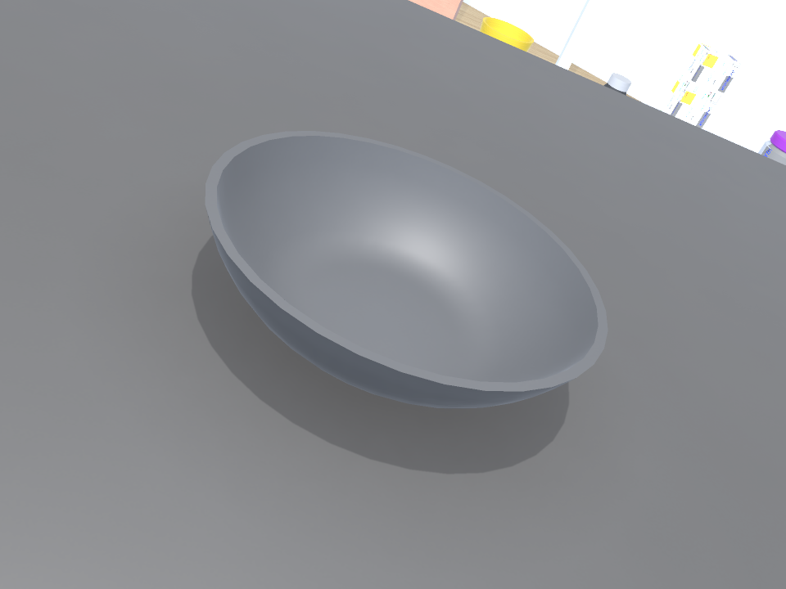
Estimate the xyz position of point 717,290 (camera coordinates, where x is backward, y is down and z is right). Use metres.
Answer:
(-0.363, -0.002, 0.140)

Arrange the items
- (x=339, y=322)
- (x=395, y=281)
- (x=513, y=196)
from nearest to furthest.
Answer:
(x=339, y=322), (x=395, y=281), (x=513, y=196)

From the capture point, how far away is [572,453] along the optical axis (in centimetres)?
23.7

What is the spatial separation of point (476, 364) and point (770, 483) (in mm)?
101

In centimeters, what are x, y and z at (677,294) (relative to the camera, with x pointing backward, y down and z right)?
(-34.5, 0.0, 11.6)

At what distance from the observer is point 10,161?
0.251 metres

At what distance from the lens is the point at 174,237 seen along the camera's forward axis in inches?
9.87

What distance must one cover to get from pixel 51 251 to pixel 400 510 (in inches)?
4.55

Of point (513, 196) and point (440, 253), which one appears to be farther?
point (513, 196)

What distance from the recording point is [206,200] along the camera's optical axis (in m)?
0.213

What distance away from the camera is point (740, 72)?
3263 mm

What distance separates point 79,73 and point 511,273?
0.176 metres

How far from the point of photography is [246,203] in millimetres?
244

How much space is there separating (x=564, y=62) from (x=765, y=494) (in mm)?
2740

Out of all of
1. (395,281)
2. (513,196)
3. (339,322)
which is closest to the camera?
(339,322)

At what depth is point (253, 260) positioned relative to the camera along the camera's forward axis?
0.237 metres

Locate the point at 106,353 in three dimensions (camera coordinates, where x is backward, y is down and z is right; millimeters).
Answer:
(-203, 14, -69)

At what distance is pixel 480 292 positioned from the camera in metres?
0.272

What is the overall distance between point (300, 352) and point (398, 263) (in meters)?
0.081

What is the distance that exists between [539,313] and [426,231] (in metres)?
0.049

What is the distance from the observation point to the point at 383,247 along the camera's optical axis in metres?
0.278

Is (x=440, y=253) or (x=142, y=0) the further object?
(x=142, y=0)
